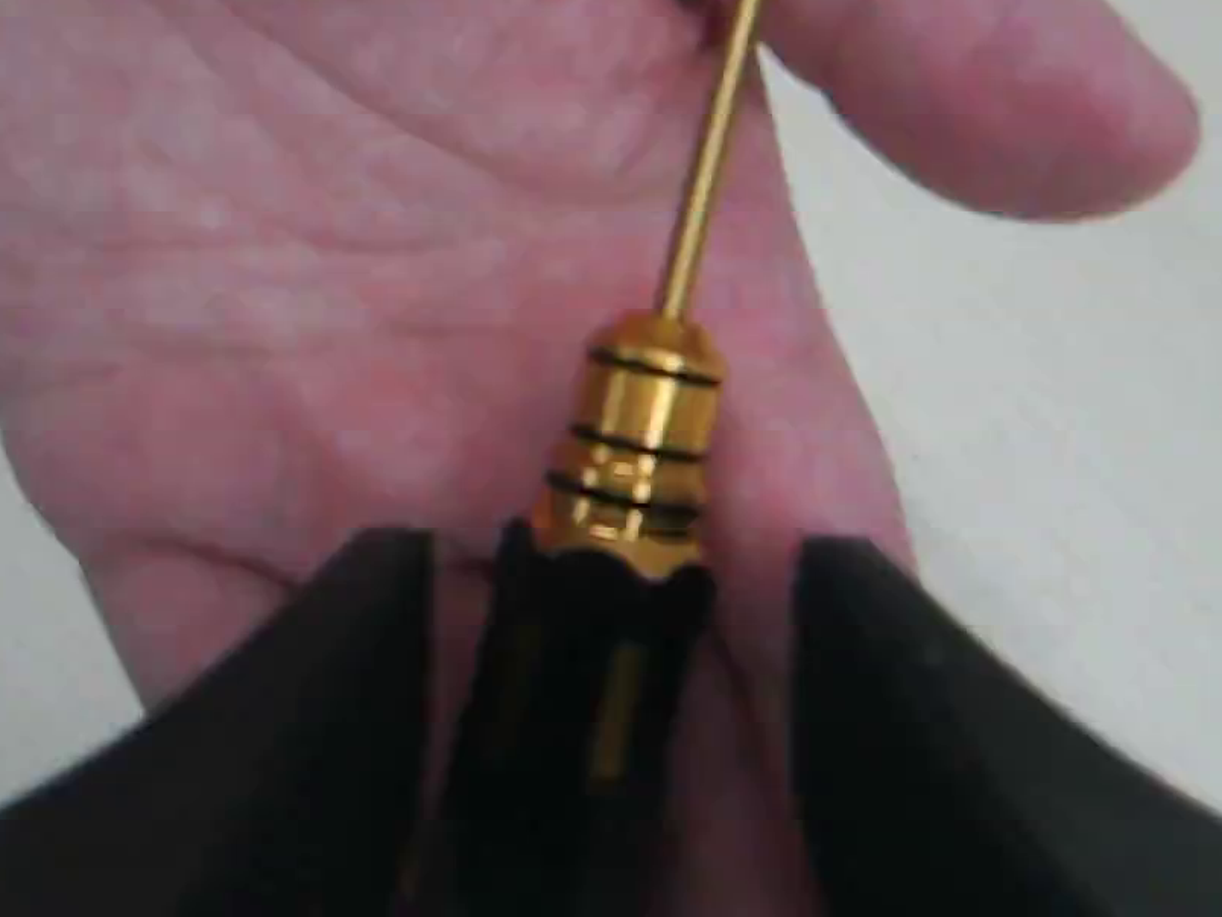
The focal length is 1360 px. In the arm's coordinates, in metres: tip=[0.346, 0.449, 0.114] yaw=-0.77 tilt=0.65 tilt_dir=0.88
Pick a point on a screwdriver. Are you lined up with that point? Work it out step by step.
Screwdriver: at (629, 444)
Spot straight below the gripper: (615, 635)
Offset right in the picture ≈ 0.002 m
Offset up in the picture ≈ 0.015 m
Picture right, in the arm's axes = (cos(yaw), sin(yaw)) = (cos(-0.77), sin(-0.77)) = (0.718, -0.696)
Picture up, in the arm's axes = (-sin(yaw), cos(yaw)) = (0.696, 0.718)
Move = offset right × picture right + offset up × picture up = 0.002 × (0.718, -0.696) + 0.015 × (0.696, 0.718) = (0.012, 0.009) m
New position = tip + move = (0.346, 0.449) + (0.012, 0.009) = (0.358, 0.458) m
Length of the move = √(0.012² + 0.009²) = 0.015 m
Lined up (within 0.02 m)? 0.015 < 0.02, so yes
